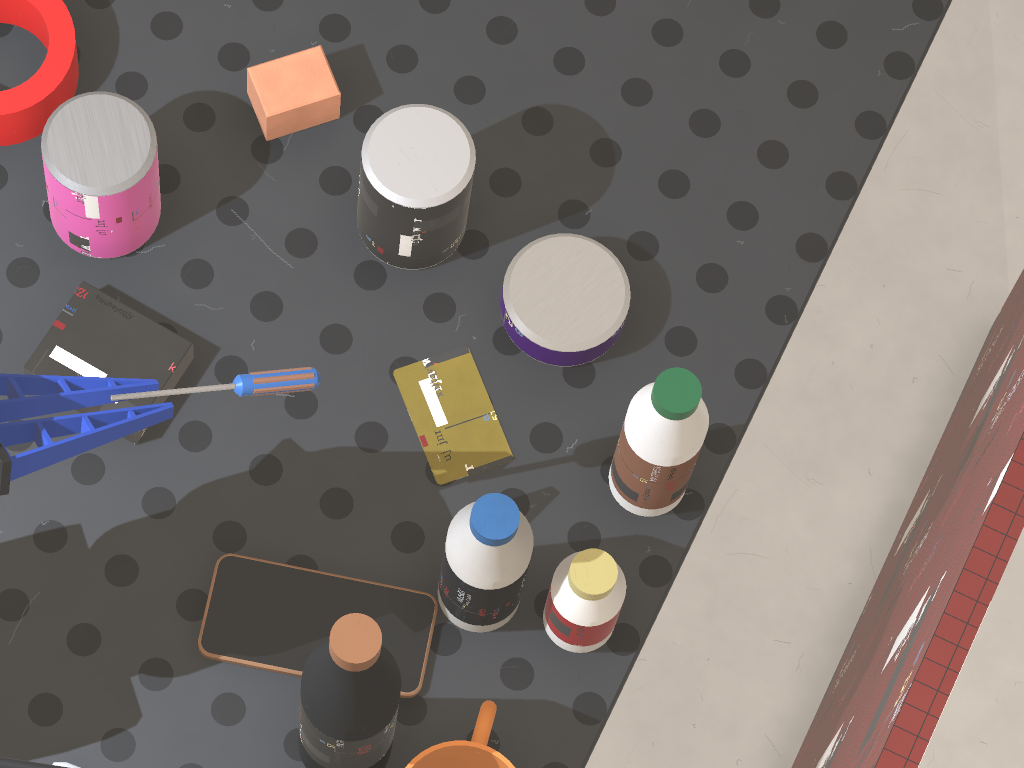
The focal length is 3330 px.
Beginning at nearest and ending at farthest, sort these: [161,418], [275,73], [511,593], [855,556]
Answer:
1. [161,418]
2. [511,593]
3. [275,73]
4. [855,556]

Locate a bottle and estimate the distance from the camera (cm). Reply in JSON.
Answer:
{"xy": [485, 563], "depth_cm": 204.0}

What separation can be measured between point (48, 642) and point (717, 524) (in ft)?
2.94

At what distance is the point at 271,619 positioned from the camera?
7.006 feet

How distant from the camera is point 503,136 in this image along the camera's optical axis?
89.73 inches

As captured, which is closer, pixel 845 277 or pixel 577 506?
pixel 577 506

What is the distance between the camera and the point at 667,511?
2.19 m

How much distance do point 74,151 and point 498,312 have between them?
306 millimetres

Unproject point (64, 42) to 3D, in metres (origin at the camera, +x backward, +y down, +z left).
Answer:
(-2.227, -0.228, 0.299)

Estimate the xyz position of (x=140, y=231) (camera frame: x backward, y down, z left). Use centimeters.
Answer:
(-220.3, -10.1, 24.6)

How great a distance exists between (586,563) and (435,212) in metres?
0.26

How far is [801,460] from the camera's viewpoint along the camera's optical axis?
291.5 centimetres

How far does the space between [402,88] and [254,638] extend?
408 millimetres

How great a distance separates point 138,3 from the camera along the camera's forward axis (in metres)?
2.29

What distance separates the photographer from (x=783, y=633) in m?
2.86

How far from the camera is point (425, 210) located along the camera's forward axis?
2144mm

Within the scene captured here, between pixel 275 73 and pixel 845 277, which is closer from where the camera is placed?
pixel 275 73

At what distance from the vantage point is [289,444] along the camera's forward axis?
2188 mm
